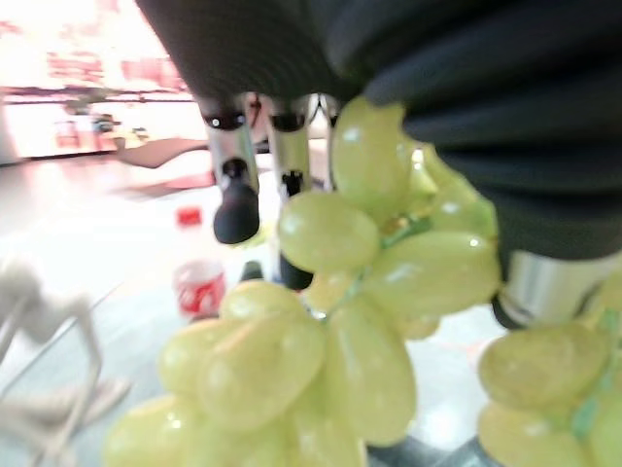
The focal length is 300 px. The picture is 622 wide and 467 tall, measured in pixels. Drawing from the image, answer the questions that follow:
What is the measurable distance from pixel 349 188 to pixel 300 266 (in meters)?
0.03

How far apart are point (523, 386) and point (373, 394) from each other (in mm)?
38

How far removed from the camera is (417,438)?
331mm

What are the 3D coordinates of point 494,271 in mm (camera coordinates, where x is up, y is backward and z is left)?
(-6, -76, -44)

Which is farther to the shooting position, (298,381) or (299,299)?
(299,299)

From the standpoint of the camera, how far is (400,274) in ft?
0.26

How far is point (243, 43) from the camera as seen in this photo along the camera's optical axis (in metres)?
0.07

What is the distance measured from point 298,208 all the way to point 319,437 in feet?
0.20

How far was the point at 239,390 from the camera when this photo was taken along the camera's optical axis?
72 mm

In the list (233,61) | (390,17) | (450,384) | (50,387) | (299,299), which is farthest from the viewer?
(450,384)

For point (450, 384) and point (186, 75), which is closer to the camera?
point (186, 75)

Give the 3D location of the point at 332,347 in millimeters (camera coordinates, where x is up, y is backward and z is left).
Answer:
(-27, -81, -4)

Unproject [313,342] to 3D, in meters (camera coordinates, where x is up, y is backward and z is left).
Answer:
(-0.026, -0.083, 0.001)

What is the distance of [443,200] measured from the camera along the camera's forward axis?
0.10m

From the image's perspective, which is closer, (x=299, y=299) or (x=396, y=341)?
(x=396, y=341)

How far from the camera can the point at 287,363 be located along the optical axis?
7.8 centimetres

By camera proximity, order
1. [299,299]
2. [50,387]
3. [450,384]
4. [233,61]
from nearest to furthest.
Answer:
[233,61]
[299,299]
[50,387]
[450,384]

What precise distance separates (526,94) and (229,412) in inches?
3.35

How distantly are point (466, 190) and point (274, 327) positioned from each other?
0.231 feet

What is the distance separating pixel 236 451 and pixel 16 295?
28.5 cm

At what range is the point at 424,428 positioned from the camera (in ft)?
1.12

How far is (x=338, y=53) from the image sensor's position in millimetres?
62

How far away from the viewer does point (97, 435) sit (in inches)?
11.76
